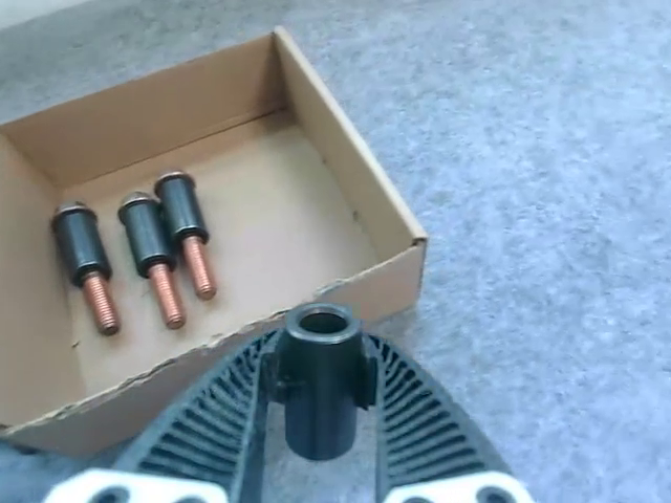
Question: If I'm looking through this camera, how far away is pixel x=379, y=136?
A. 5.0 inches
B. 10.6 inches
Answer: B

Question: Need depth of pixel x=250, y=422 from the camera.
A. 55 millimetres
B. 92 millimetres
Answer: B

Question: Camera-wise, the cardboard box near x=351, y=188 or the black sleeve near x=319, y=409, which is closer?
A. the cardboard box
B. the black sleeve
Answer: B

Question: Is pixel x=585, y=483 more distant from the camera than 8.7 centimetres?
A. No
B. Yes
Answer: B

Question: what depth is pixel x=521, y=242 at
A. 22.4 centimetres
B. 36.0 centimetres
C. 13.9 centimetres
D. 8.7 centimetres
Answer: A

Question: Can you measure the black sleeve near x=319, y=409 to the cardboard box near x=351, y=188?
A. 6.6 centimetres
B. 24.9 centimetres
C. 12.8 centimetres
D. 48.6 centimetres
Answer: C

